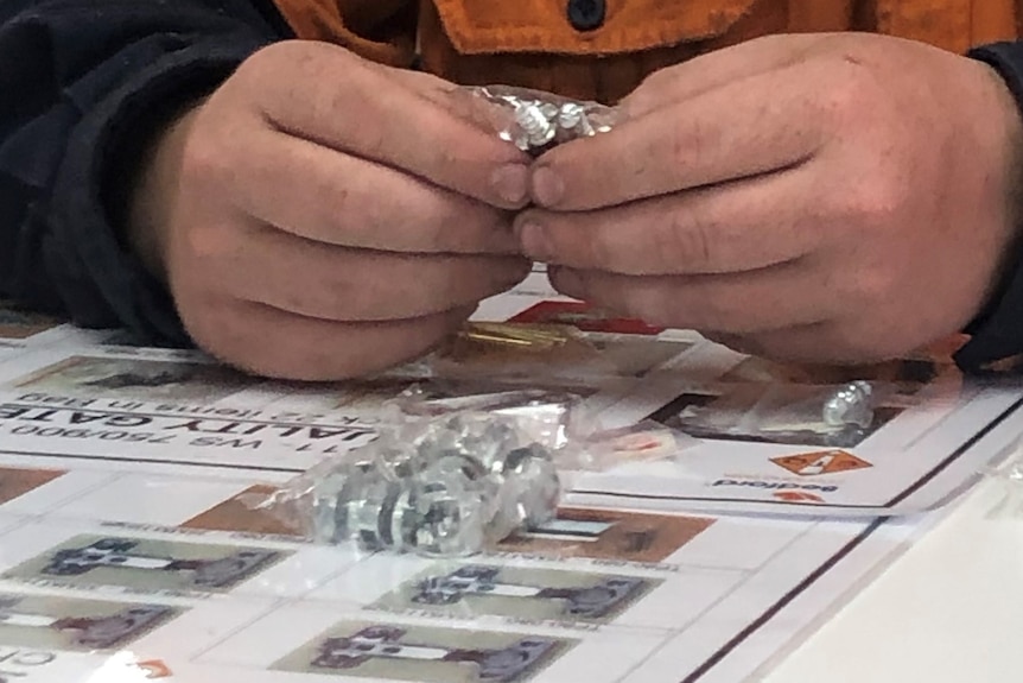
sensor-to-clear plastic bag at (458, 473) distance: 0.768 m
